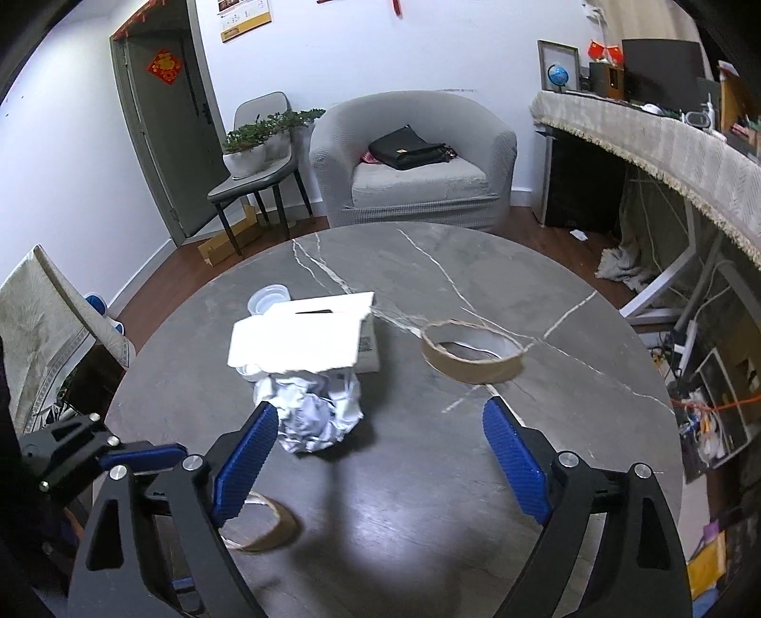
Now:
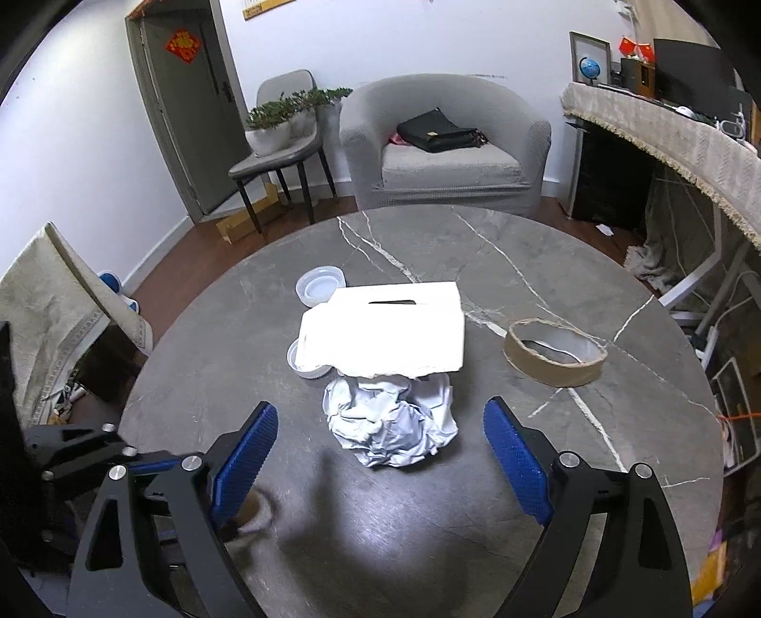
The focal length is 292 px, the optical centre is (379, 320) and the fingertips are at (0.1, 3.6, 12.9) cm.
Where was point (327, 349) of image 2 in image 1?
[250, 350]
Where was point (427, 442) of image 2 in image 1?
[331, 429]
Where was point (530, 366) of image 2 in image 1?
[442, 365]
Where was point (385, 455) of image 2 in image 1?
[300, 441]
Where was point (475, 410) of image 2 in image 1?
[395, 406]
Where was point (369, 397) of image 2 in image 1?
[284, 390]
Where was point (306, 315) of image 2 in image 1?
[237, 324]
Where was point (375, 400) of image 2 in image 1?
[287, 392]
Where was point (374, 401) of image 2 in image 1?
[286, 393]
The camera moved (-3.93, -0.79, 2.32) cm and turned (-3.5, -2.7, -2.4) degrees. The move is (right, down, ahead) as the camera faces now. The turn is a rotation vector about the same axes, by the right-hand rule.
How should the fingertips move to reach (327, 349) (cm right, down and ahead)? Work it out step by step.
Same point in image 1: (250, 350)
Lens distortion: too large to triangulate
Depth by eye: about 12.4 cm
Right of the camera = (x - centre x) * depth / focal length = (327 - 379) * 12.4 / 292 = -2.2 cm
Down from the camera = (y - centre y) * depth / focal length = (349 - 320) * 12.4 / 292 = 1.2 cm
From the fingertips = (right, down, depth) - fingertips = (-2.2, 1.2, 12.4) - (0.1, 3.6, 12.9) = (-2.3, -2.4, -0.5) cm
Between the fingers? no
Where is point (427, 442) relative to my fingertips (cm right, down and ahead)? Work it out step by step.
Same point in image 1: (331, 429)
Lens distortion: too large to triangulate
Depth by eye: about 11.9 cm
Right of the camera: about 2.1 cm
Down from the camera: about 5.4 cm
From the fingertips = (right, down, depth) - fingertips = (2.1, 5.4, 11.9) - (0.1, 3.6, 12.9) = (2.0, 1.8, -1.0) cm
Between the fingers? maybe
